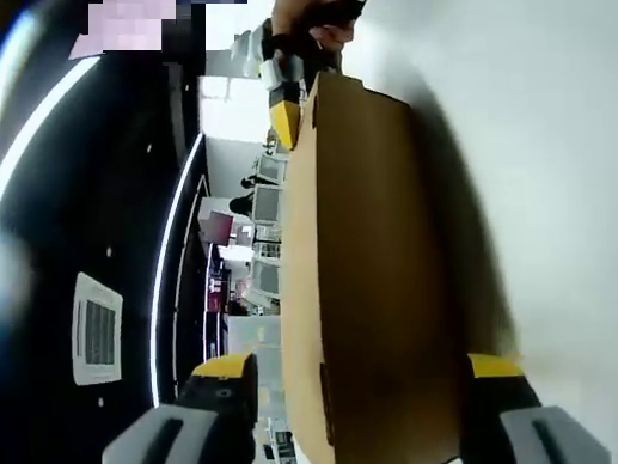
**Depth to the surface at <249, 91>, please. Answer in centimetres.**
471 centimeters.

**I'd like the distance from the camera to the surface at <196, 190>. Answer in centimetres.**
589 centimeters.

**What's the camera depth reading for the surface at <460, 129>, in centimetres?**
14 centimeters.

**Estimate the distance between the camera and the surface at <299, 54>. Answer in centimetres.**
23 centimeters.

